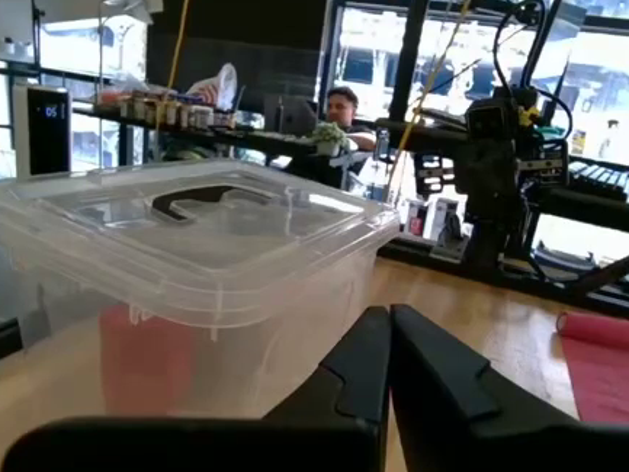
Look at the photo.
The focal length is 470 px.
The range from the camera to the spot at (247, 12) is 343.2 centimeters.
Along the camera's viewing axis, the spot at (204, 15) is 353.9 centimeters out.
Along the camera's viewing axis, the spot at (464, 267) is 74.3 centimeters out.
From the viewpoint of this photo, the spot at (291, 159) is 258.7 centimeters away.
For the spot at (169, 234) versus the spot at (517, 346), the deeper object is the spot at (517, 346).
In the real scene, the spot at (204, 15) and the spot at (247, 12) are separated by 35.4 centimeters, point to point.
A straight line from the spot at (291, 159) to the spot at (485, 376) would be 256.2 centimeters long.
